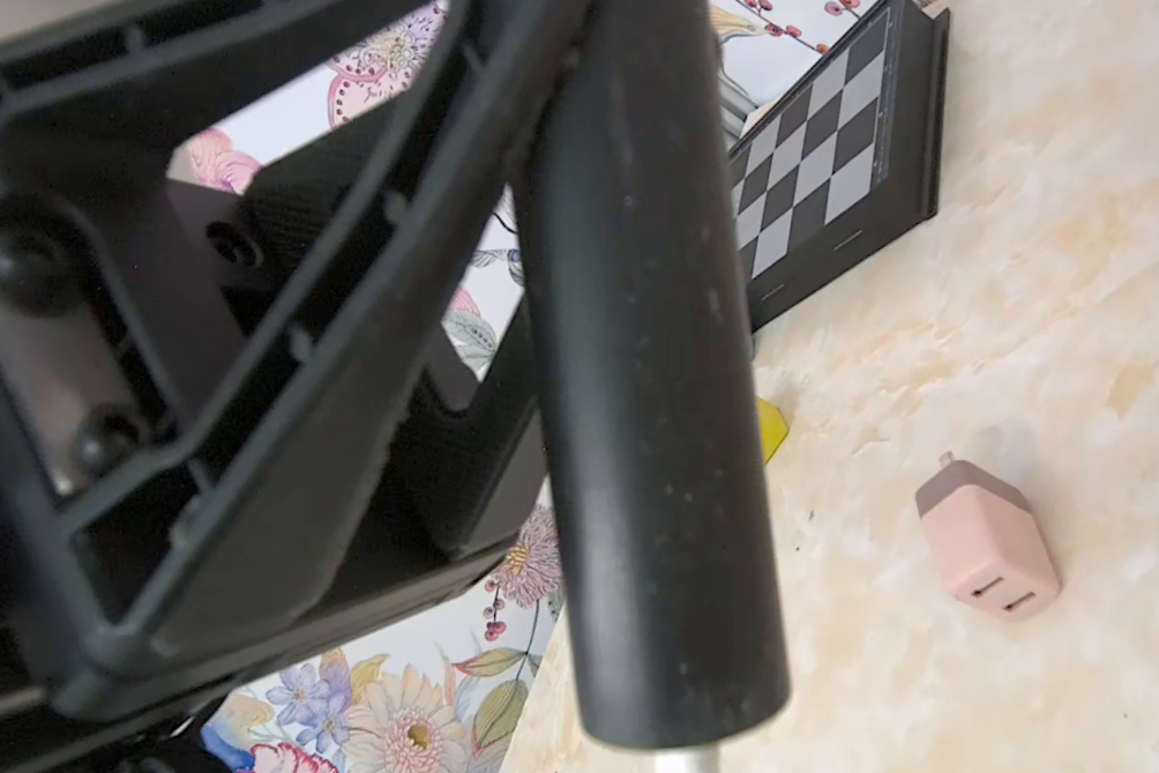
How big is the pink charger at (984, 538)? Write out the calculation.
True size: about 5.9 cm
Edge pixels: (957, 459), (1013, 619)
Size in pixels = sqrt((1013 - 957)^2 + (619 - 459)^2) = 170 px
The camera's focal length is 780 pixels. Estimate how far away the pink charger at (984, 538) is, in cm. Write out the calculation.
Depth = focal length * true size / size in pixels = 780 * 5.9 / 170 = 27.1 cm
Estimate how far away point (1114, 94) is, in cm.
34.4
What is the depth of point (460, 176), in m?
0.07
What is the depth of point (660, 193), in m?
0.07
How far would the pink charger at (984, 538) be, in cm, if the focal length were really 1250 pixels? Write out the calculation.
Depth = focal length * true size / size in pixels = 1250 * 5.9 / 170 = 43.4 cm
